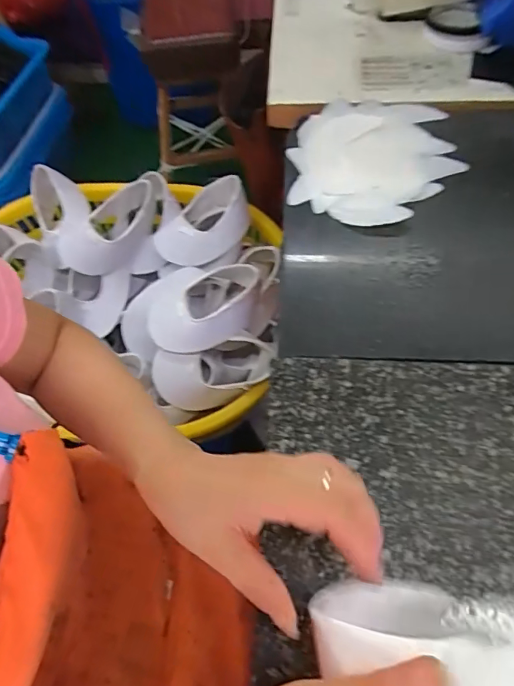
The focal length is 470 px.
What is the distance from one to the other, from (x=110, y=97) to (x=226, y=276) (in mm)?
1341

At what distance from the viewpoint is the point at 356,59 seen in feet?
2.372

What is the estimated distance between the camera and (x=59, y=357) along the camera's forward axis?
0.379 meters

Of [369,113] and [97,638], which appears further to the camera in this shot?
[369,113]

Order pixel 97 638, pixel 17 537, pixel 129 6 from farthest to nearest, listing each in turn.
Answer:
1. pixel 129 6
2. pixel 97 638
3. pixel 17 537

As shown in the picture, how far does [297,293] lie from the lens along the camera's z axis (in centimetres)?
73.5

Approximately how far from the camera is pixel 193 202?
2.696 ft

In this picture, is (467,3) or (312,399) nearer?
(312,399)

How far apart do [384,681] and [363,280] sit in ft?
1.615

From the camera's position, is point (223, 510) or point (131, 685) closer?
point (223, 510)

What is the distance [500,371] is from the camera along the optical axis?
0.412m

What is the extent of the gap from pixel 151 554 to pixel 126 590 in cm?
4.2

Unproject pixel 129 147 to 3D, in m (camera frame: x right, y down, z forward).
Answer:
(-0.491, -0.750, 1.796)

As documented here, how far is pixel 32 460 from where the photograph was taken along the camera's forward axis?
28.1cm

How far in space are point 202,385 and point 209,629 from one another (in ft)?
1.048

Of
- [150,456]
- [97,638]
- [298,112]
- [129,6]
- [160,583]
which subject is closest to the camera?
[150,456]

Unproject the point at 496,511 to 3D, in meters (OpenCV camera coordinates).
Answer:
(0.182, 0.128, 0.355)

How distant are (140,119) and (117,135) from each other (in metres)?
0.142

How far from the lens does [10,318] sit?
326mm

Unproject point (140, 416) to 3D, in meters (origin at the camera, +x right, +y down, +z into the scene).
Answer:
(-0.084, 0.053, 0.337)

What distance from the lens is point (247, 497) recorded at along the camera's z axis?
25.7 cm

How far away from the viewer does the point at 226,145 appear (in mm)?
1452

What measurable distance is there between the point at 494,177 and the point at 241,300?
13.30 inches
